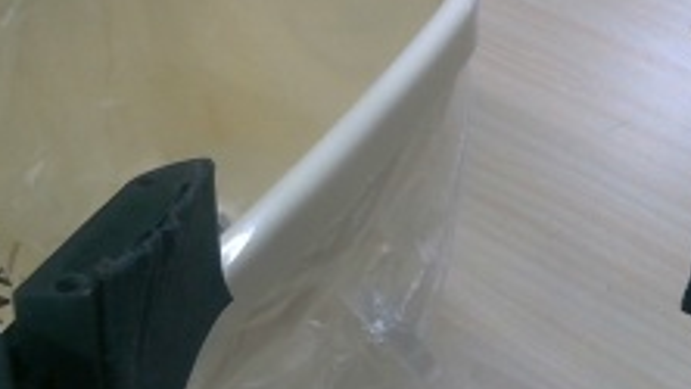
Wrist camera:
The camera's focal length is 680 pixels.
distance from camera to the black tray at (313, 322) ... no black tray visible
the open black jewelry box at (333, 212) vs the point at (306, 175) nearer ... no open black jewelry box visible
